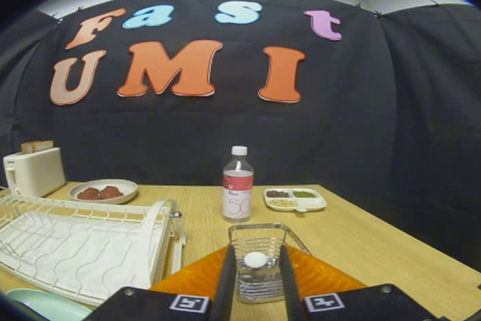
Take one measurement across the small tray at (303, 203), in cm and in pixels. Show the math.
Physical size ≈ 15.6 cm
Edges: (264, 198), (325, 200)
Size in pixels = √((325 - 264)² + (200 - 198)²) = 61 px
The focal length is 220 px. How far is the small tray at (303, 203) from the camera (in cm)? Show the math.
Distance = focal length × physical size / size in pixels = 220 × 15.6 / 61 = 56.3 cm
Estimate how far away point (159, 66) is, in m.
0.60
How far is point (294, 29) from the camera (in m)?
0.64
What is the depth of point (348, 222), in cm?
44.2
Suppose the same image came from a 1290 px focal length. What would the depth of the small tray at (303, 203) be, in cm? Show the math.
Distance = focal length × physical size / size in pixels = 1290 × 15.6 / 61 = 329.9 cm
